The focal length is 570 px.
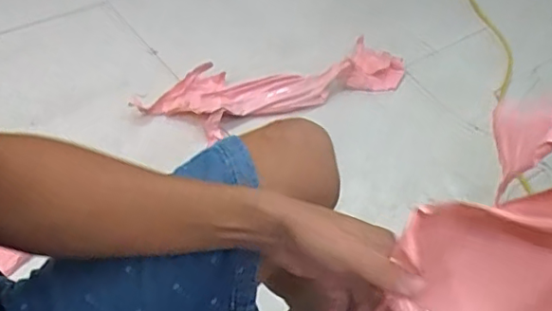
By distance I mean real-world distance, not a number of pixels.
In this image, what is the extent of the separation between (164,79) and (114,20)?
9.49 inches

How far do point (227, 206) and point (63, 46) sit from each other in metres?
1.226

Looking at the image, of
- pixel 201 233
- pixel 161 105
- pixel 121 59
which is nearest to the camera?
pixel 201 233

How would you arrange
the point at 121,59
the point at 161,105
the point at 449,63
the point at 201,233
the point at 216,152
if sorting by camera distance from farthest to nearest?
the point at 449,63 > the point at 121,59 > the point at 161,105 > the point at 216,152 > the point at 201,233

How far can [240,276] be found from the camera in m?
0.467

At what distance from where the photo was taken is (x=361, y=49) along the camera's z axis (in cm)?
146.6

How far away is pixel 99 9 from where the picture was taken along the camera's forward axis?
58.22 inches

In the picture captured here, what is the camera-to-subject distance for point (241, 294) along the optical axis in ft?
1.562

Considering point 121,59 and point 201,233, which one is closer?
point 201,233

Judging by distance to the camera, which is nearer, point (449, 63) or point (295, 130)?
point (295, 130)

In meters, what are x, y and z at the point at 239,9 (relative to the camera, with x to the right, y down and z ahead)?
(-0.128, -0.512, 1.993)

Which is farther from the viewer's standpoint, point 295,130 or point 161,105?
point 161,105

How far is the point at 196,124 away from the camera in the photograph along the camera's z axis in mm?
1222

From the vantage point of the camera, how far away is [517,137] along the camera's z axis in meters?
0.353

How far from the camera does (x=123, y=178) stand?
41.8 cm

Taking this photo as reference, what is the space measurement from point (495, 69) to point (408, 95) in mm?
346

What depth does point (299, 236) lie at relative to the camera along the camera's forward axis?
1.310 feet

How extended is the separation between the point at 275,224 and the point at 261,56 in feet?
5.321

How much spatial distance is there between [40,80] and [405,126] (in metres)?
0.921

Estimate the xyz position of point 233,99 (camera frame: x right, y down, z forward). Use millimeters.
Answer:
(-96, -128, 1291)

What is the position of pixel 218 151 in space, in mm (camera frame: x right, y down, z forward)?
(-50, -4, 493)

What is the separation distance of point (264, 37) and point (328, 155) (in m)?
1.527

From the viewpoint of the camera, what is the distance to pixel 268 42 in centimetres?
196.7
